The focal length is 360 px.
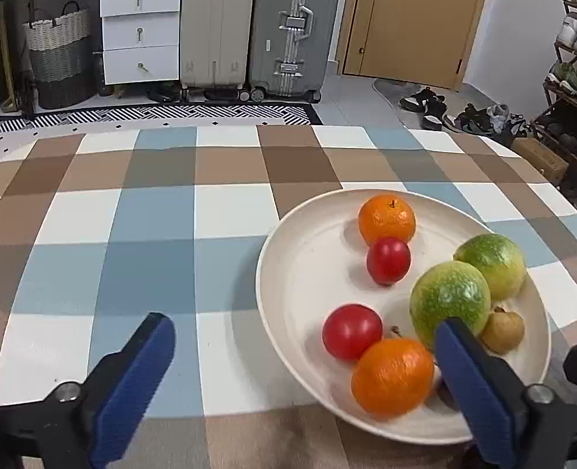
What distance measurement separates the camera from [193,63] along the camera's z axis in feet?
5.099

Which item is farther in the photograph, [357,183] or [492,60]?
[492,60]

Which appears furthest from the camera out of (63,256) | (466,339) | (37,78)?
(37,78)

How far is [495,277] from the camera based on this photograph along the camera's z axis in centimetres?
22.6

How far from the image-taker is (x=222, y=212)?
12.33 inches

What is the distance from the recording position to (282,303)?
239mm

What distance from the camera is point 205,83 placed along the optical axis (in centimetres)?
163.6

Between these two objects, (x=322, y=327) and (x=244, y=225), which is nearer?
(x=322, y=327)

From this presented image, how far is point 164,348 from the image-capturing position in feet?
0.339

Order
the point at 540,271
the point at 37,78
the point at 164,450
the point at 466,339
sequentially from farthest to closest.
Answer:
the point at 37,78, the point at 540,271, the point at 164,450, the point at 466,339

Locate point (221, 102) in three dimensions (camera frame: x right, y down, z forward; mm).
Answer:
(-345, -662, 1707)

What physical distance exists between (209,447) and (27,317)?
6.28 inches

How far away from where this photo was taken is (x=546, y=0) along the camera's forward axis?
143.4 centimetres

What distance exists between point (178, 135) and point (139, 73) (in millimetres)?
1456

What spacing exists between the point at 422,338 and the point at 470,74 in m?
2.850

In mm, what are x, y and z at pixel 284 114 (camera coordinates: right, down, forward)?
(-22, -582, 1677)

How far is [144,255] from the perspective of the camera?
0.266 metres

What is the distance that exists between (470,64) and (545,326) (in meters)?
2.808

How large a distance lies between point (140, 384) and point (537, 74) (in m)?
2.483

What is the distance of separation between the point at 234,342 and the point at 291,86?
1659mm

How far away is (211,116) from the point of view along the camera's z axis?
1585 millimetres

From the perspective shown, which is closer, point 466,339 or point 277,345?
point 466,339

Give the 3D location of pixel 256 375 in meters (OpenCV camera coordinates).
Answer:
(-0.020, 0.086, 0.207)
